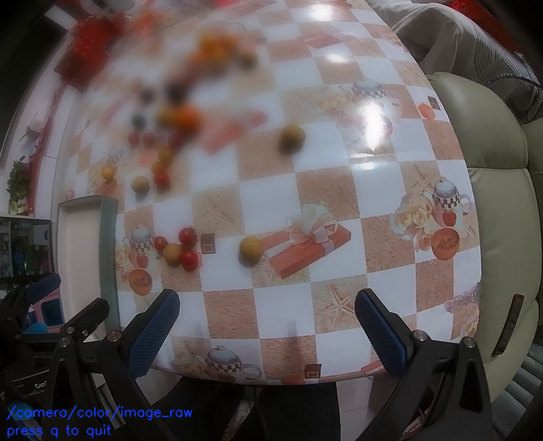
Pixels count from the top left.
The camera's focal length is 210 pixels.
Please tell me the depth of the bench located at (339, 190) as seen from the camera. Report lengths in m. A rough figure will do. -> 0.22 m
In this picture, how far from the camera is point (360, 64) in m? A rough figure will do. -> 0.22 m
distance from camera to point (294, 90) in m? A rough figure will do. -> 0.24 m
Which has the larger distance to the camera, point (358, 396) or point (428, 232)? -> point (358, 396)
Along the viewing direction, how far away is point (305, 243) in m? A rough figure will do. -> 0.23 m
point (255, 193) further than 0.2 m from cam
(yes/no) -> yes
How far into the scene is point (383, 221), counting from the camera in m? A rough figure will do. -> 0.21 m
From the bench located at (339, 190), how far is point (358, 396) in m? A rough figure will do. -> 1.02 m
